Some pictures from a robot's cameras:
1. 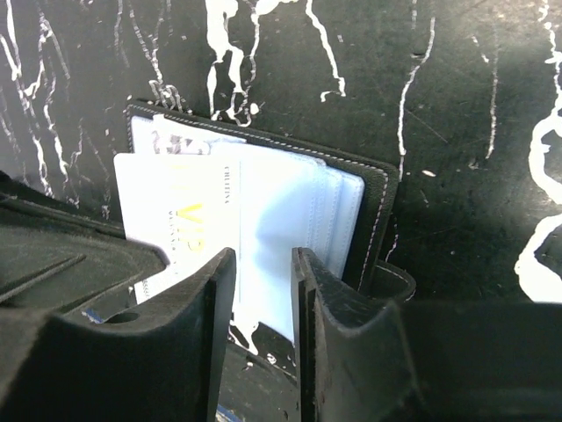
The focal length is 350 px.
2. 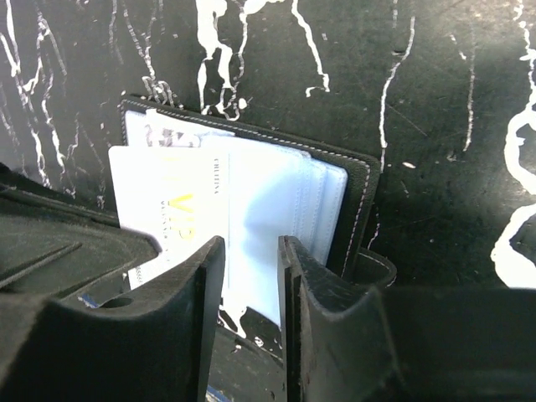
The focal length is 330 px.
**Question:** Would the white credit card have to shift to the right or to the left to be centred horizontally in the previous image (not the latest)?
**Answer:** Right

